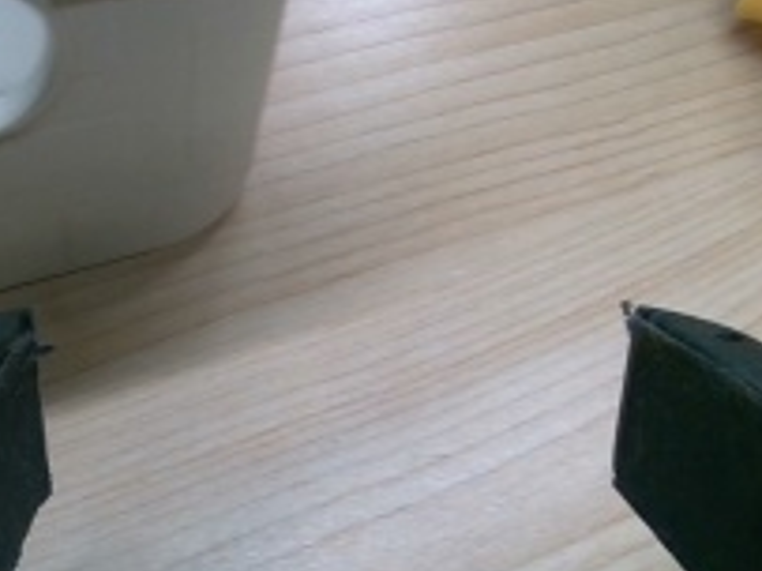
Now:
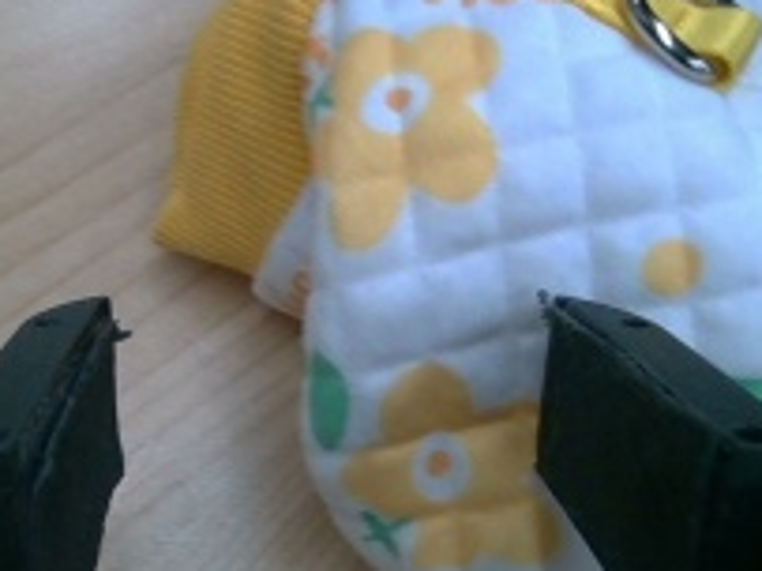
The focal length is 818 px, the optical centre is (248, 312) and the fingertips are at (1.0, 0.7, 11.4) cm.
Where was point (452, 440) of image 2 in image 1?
out of view
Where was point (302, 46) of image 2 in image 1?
out of view
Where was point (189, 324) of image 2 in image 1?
[730, 77]
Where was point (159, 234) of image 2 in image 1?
[740, 8]
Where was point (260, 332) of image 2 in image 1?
out of view
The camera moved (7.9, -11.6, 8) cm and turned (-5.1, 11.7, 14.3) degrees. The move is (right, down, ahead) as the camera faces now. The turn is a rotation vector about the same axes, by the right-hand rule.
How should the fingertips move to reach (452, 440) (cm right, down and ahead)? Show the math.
Same point in image 1: out of view, so can't triangulate
Estimated depth ≈ 11.0 cm
Right of the camera = (x - centre x) × depth / focal length = (452 - 248) × 11.0 / 818 = 2.7 cm
Down from the camera = (y - centre y) × depth / focal length = (440 - 312) × 11.0 / 818 = 1.7 cm
Offset = (right, down, depth) - fingertips = (2.7, 1.7, 11.0) - (1.0, 0.7, 11.4) = (1.7, 1.0, -0.4) cm
Would the fingertips close on that exact spot? yes
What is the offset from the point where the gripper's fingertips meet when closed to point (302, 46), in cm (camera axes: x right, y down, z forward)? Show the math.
Same point in image 1: out of view, so can't triangulate
Estimated depth ≈ 12.6 cm
Right of the camera = (x - centre x) × depth / focal length = (302 - 248) × 12.6 / 818 = 0.8 cm
Down from the camera = (y - centre y) × depth / focal length = (46 - 312) × 12.6 / 818 = -4.1 cm
Offset = (right, down, depth) - fingertips = (0.8, -4.1, 12.6) - (1.0, 0.7, 11.4) = (-0.2, -4.8, 1.2) cm
Would the fingertips close on that exact spot? no
